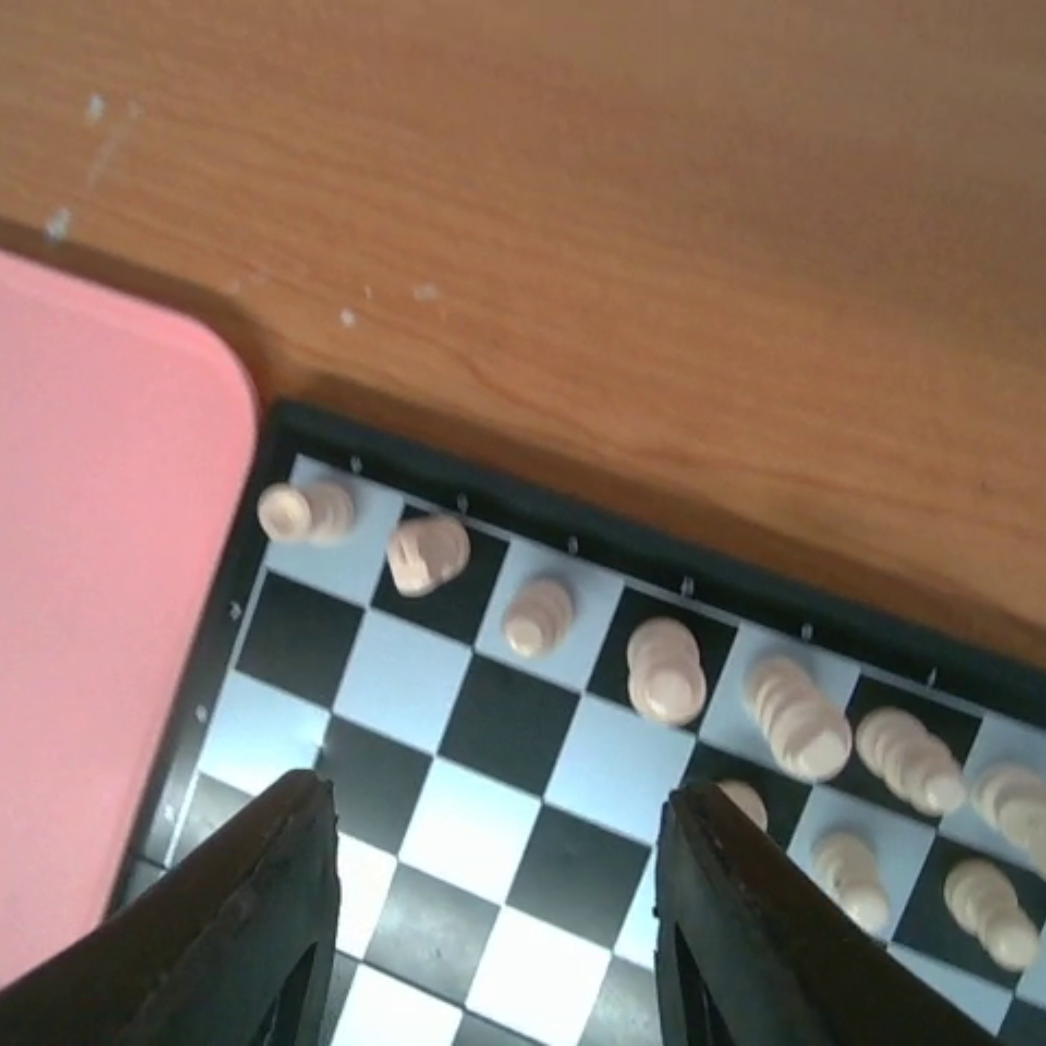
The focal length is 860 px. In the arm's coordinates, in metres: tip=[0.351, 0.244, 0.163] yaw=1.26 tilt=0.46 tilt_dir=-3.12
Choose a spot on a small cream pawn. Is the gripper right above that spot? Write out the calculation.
Small cream pawn: pixel (846, 866)
Where the gripper would land: (588, 644)
Offset right in the picture: about 0.063 m
Offset up in the picture: about -0.050 m
Picture right, in the arm's axes = (cos(yaw), sin(yaw)) = (cos(1.26), sin(1.26)) = (0.306, 0.952)
Picture up, in the arm's axes = (-sin(yaw), cos(yaw)) = (-0.952, 0.306)
Move = offset right * picture right + offset up * picture up = 0.063 * (0.306, 0.952) + (-0.050) * (-0.952, 0.306) = (0.067, 0.045) m
Goal = tip + move = (0.351, 0.244) + (0.067, 0.045) = (0.418, 0.289) m
Distance to move = sqrt(0.067^2 + 0.045^2) = 0.081 m
Lined up (within 0.02 m)? 0.081 >= 0.02, so no
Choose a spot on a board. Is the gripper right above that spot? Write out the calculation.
Board: pixel (502, 779)
Where the gripper would land: (588, 644)
Offset right in the picture: about -0.023 m
Offset up in the picture: about -0.038 m
Picture right, in the arm's axes = (cos(yaw), sin(yaw)) = (cos(1.26), sin(1.26)) = (0.306, 0.952)
Picture up, in the arm's axes = (-sin(yaw), cos(yaw)) = (-0.952, 0.306)
Move = offset right * picture right + offset up * picture up = -0.023 * (0.306, 0.952) + (-0.038) * (-0.952, 0.306) = (0.029, -0.034) m
Goal = tip + move = (0.351, 0.244) + (0.029, -0.034) = (0.380, 0.210) m
Distance to move = sqrt(0.029^2 + (-0.034)^2) = 0.045 m
Lined up (within 0.02 m)? 0.045 >= 0.02, so no
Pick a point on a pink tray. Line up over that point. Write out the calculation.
Pink tray: pixel (27, 441)
Where the gripper would land: (588, 644)
Offset right in the picture: about -0.177 m
Offset up in the picture: about 0.055 m
Picture right, in the arm's axes = (cos(yaw), sin(yaw)) = (cos(1.26), sin(1.26)) = (0.306, 0.952)
Picture up, in the arm's axes = (-sin(yaw), cos(yaw)) = (-0.952, 0.306)
Move = offset right * picture right + offset up * picture up = -0.177 * (0.306, 0.952) + 0.055 * (-0.952, 0.306) = (-0.107, -0.152) m
Goal = tip + move = (0.351, 0.244) + (-0.107, -0.152) = (0.244, 0.092) m
Distance to move = sqrt((-0.107)^2 + (-0.152)^2) = 0.186 m
Lined up already (within 0.02 m)? 0.186 >= 0.02, so no
